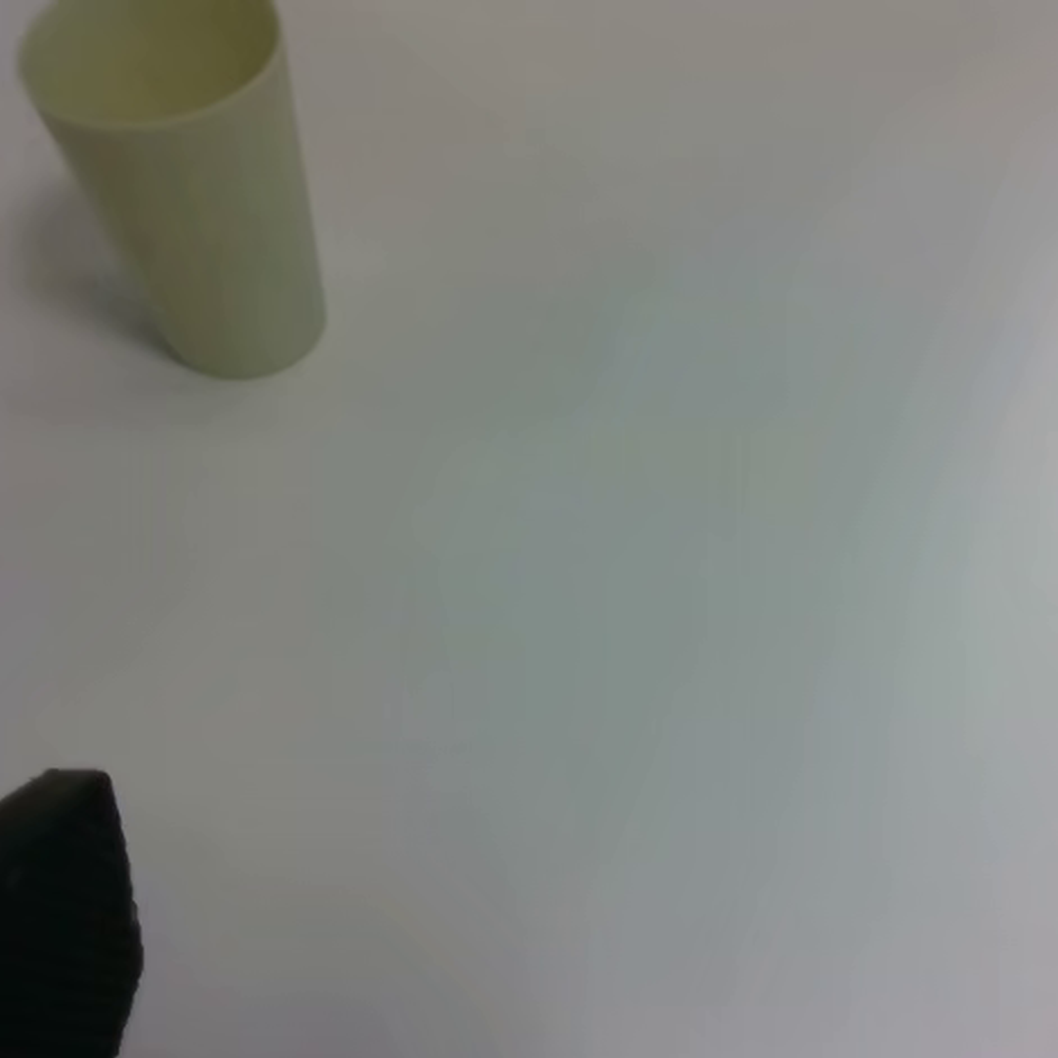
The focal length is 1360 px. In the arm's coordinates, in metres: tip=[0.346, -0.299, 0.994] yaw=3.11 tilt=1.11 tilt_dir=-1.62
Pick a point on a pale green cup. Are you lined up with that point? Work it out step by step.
Pale green cup: at (185, 183)
Where the gripper would land if lowered vertically: below the picture
Offset right in the picture ≈ -0.124 m
Offset up in the picture ≈ 0.269 m
Picture right, in the arm's axes = (cos(yaw), sin(yaw)) = (cos(3.11), sin(3.11)) = (-1.000, 0.032)
Picture up, in the arm's axes = (-sin(yaw), cos(yaw)) = (-0.032, -1.000)
Move = offset right × picture right + offset up × picture up = -0.124 × (-1.000, 0.032) + 0.269 × (-0.032, -1.000) = (0.115, -0.273) m
Goal = tip + move = (0.346, -0.299) + (0.115, -0.273) = (0.461, -0.572) m
Distance to move = √(0.115² + (-0.273)²) = 0.296 m
Lined up (within 0.02 m)? 0.296 ≥ 0.02, so no
